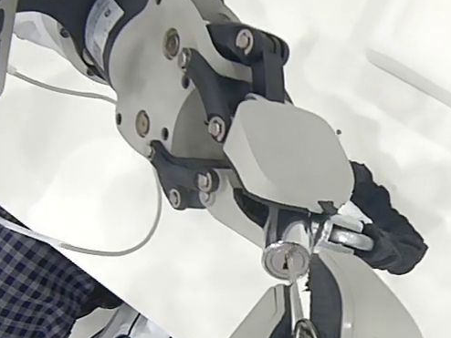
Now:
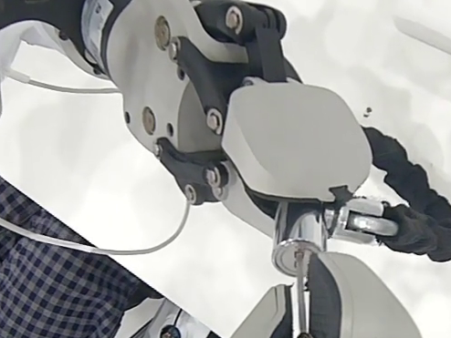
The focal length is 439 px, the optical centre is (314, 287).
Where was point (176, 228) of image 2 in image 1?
[146, 234]
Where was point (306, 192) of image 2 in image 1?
[298, 202]
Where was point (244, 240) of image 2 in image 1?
[214, 250]
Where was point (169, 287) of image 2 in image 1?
[132, 293]
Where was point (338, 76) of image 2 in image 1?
[316, 101]
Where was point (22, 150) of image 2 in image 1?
out of view
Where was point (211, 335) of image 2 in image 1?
out of view
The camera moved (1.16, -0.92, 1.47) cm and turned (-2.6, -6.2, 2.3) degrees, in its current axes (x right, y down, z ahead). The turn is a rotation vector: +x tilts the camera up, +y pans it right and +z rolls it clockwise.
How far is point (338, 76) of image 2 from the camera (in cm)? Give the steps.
Match in image 1: (316, 101)
Lens distortion: too large to triangulate
Depth by eye ~ 40.1 cm
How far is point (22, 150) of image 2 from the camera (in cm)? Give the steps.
Match in image 1: out of view, so can't triangulate
Depth by eye ~ 56.1 cm
